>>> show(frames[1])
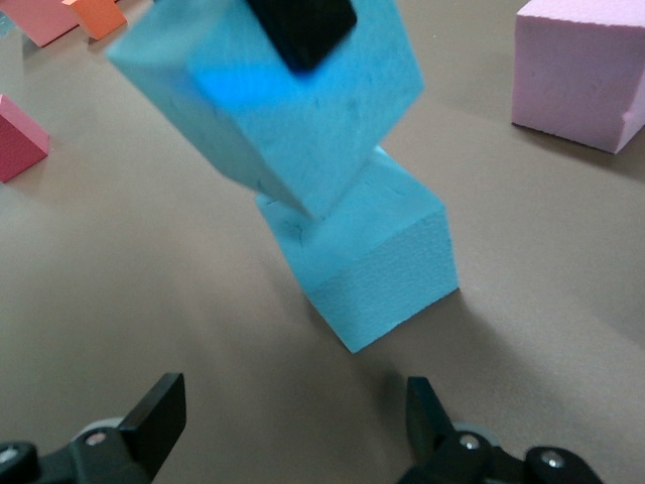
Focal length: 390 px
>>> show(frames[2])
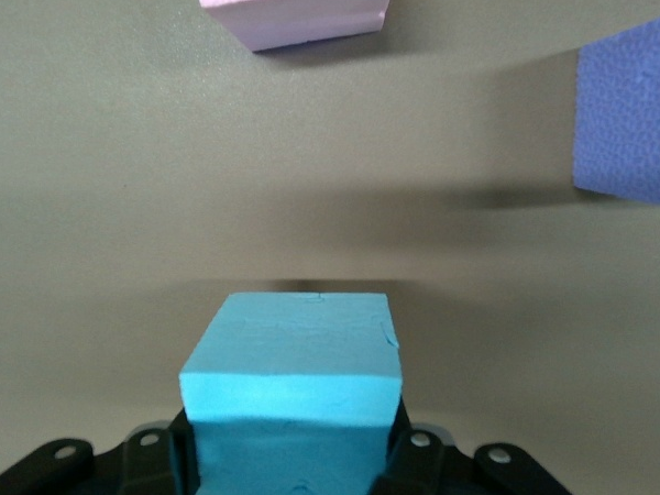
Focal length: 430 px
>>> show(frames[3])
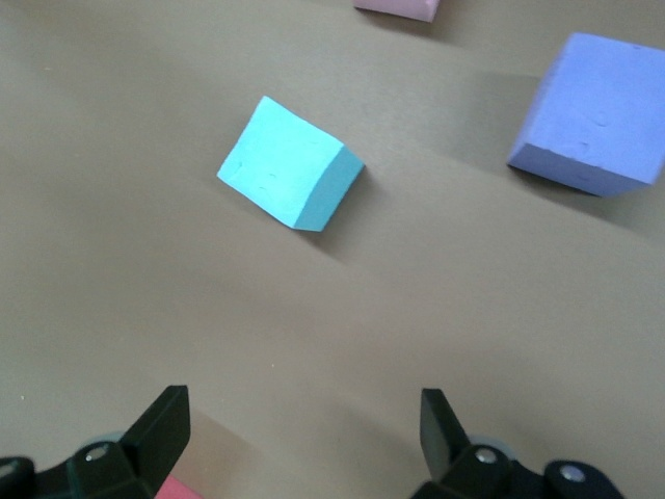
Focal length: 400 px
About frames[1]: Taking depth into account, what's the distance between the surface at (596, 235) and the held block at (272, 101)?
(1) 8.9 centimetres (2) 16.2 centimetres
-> 2
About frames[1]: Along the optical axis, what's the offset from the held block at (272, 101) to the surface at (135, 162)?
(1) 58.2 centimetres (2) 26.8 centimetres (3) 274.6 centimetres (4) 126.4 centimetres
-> 2
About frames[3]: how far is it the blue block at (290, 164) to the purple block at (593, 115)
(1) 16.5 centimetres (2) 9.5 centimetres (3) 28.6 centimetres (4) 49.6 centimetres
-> 1
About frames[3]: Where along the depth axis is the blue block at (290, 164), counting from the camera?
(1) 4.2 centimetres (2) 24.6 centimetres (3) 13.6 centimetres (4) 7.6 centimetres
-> 2
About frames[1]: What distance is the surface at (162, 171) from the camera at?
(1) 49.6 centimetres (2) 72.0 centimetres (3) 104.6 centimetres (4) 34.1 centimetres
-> 4
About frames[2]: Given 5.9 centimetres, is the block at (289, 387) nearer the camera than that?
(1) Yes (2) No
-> 2
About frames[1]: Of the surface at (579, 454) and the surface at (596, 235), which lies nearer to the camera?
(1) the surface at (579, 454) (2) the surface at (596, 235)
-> 1
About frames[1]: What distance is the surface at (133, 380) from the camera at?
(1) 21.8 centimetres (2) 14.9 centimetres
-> 1
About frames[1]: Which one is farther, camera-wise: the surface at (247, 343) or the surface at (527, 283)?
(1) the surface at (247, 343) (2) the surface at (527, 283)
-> 1
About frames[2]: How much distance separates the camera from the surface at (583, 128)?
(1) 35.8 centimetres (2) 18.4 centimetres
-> 2
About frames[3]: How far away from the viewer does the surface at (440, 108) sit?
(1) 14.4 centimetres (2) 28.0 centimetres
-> 2
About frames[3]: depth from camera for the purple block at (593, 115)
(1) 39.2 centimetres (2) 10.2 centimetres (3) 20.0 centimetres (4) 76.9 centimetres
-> 3
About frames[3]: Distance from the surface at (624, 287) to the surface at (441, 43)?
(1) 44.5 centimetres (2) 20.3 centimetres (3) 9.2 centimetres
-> 2
